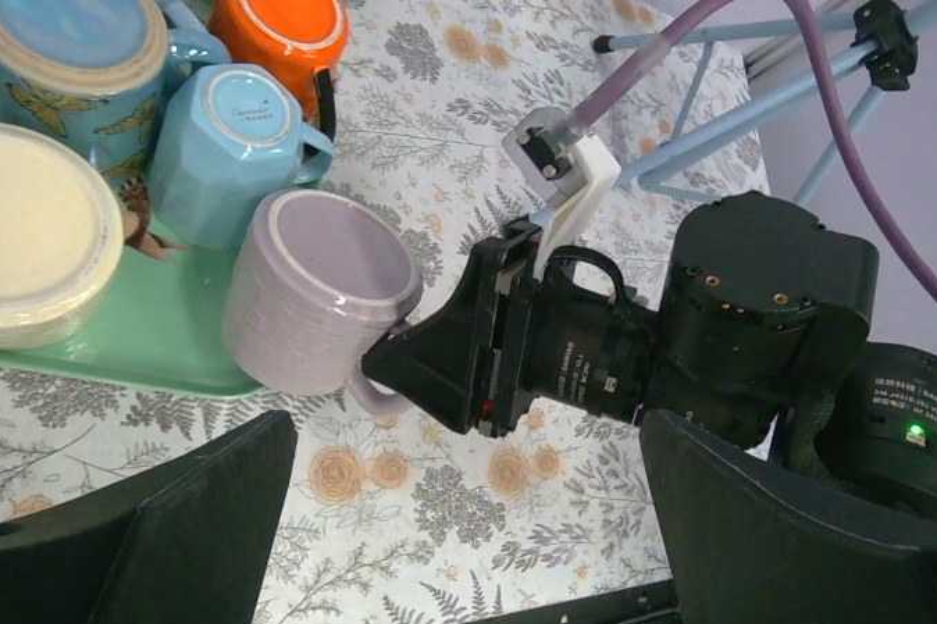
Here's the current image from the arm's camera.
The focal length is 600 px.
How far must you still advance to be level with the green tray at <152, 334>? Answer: I'd say 16.1 cm.
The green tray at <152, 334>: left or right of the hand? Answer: Left, judging by the image.
